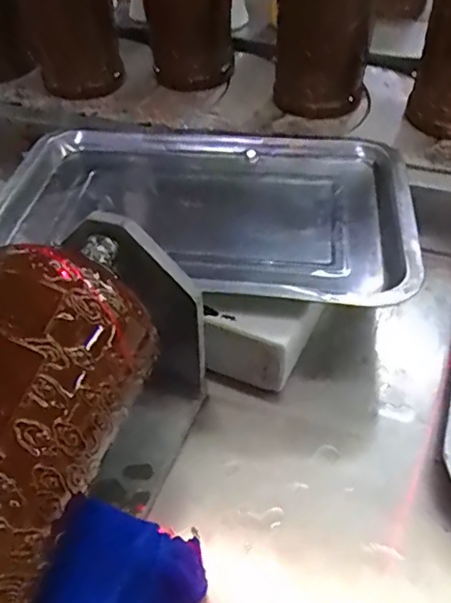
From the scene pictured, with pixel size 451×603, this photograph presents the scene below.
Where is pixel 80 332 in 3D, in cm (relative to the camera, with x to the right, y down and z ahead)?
(-5.9, 1.3, 22.2)

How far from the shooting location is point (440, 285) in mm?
440

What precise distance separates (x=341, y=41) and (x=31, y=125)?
29.9 centimetres

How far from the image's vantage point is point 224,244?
39.5 centimetres

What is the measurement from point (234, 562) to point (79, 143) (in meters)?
0.356

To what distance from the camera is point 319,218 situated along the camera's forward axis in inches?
16.83

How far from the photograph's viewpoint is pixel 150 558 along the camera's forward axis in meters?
0.247

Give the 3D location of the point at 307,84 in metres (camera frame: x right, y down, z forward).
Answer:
(0.077, -0.204, 0.543)

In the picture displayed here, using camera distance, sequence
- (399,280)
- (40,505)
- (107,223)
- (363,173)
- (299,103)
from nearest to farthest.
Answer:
(40,505)
(107,223)
(399,280)
(363,173)
(299,103)

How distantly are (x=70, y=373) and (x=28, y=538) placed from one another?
0.063 meters

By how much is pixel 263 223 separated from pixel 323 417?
0.509ft

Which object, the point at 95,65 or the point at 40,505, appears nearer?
the point at 40,505

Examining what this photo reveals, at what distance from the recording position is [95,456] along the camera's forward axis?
226mm

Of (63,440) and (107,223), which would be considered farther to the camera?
(107,223)

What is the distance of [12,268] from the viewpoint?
0.761 ft

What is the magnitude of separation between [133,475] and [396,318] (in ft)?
0.739

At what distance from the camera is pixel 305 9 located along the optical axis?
0.501 m

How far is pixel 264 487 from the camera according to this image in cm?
31.7

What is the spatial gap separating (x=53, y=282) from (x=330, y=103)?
0.423 metres

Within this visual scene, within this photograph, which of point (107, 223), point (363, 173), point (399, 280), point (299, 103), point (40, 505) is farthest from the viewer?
point (299, 103)

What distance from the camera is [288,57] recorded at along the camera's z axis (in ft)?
1.790

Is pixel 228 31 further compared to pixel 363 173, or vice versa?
pixel 228 31

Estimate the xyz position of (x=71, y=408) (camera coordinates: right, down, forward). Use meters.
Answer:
(-0.061, 0.042, 0.214)
